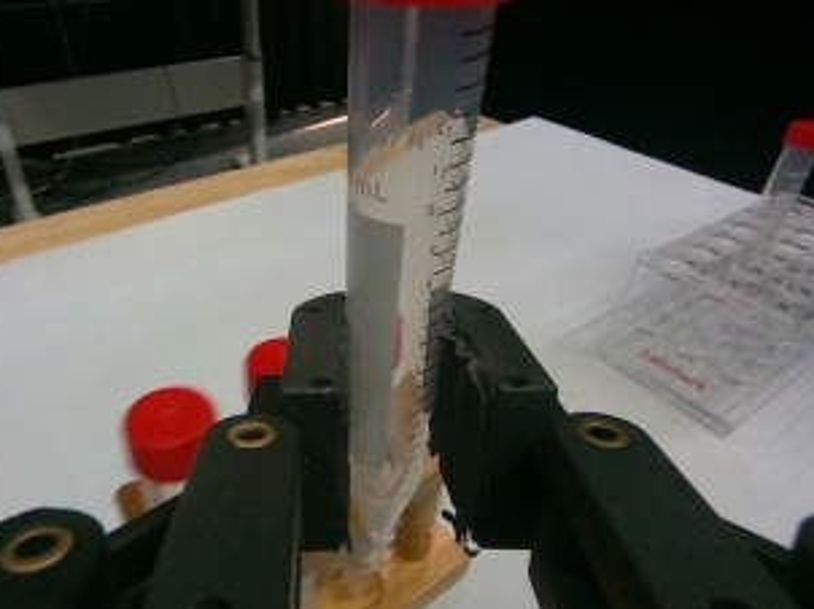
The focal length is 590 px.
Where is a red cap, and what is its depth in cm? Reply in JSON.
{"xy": [171, 410], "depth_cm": 12.8}
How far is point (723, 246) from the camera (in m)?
0.328
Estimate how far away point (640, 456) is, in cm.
6.7
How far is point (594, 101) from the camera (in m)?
1.160
